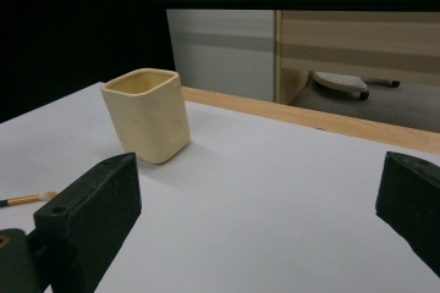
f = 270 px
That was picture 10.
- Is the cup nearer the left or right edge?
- left
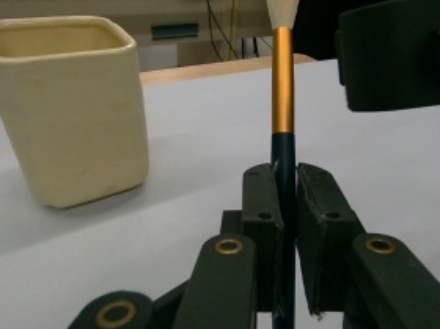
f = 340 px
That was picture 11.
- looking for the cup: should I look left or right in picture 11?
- left
